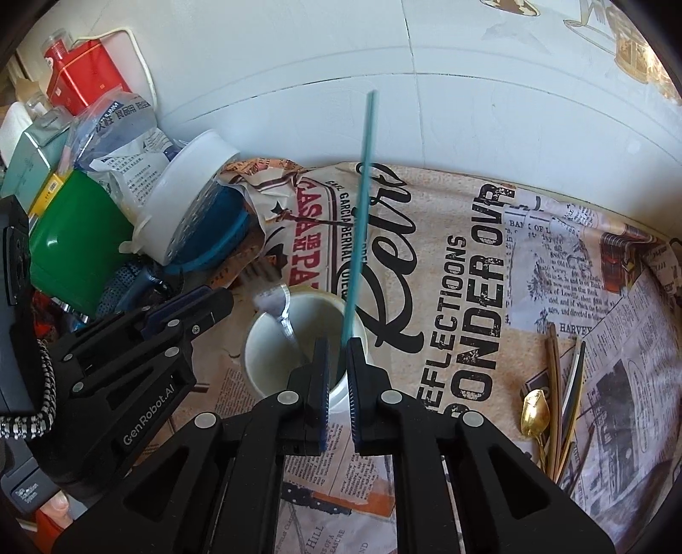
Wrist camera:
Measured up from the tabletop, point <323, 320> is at 81 mm.
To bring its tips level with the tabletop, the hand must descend 122 mm.
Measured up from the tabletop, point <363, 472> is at 0 mm.
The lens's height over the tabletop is 248 mm.
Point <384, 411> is 164 mm above the tabletop.
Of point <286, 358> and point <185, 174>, point <185, 174> is higher.
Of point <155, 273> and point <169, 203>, point <169, 203> is higher.
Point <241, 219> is 53 mm above the tabletop.
